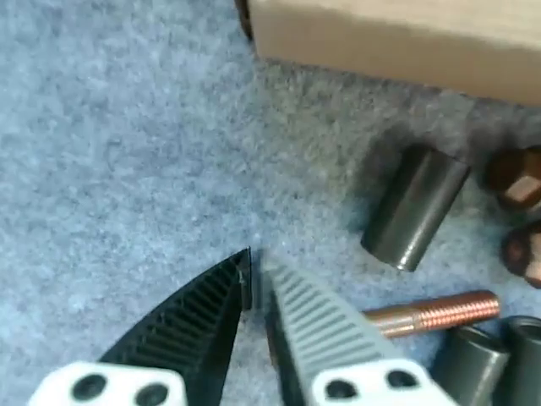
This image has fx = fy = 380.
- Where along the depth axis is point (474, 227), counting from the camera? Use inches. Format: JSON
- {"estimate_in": 4.5}
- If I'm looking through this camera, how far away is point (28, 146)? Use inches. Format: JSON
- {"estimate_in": 4.3}
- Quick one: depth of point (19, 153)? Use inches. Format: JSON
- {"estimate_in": 4.3}
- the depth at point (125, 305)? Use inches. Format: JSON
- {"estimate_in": 4.6}
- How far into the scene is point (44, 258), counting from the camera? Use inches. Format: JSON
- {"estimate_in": 4.6}
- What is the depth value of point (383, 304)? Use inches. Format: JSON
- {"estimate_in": 4.7}
